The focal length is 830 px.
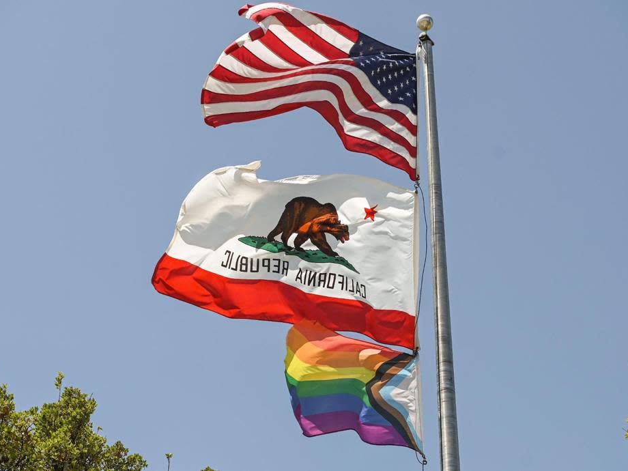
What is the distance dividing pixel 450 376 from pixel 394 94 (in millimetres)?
4528

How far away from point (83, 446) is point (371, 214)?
1236 cm

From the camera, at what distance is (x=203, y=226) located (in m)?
11.6

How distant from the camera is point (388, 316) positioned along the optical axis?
10.5 m

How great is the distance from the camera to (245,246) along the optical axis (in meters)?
11.3

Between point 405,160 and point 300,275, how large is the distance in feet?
6.97

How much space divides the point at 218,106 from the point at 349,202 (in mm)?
2409

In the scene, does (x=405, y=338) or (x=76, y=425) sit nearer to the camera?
(x=405, y=338)

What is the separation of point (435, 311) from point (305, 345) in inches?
85.8

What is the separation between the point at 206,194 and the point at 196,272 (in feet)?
3.92

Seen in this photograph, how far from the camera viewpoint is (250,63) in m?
11.9

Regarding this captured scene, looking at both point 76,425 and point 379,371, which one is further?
point 76,425

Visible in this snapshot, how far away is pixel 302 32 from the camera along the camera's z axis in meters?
12.0

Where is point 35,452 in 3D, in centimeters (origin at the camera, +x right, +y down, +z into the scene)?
(-635, 495, 1887)

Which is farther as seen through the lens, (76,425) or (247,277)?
(76,425)

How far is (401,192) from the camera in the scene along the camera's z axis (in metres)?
11.1

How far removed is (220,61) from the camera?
1188 cm

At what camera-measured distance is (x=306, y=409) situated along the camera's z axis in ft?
34.4

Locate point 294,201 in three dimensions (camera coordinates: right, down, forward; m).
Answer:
(-0.27, -0.48, 11.46)

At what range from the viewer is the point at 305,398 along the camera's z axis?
1051 cm

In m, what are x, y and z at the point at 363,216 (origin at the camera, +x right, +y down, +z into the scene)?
(0.67, -0.26, 11.25)
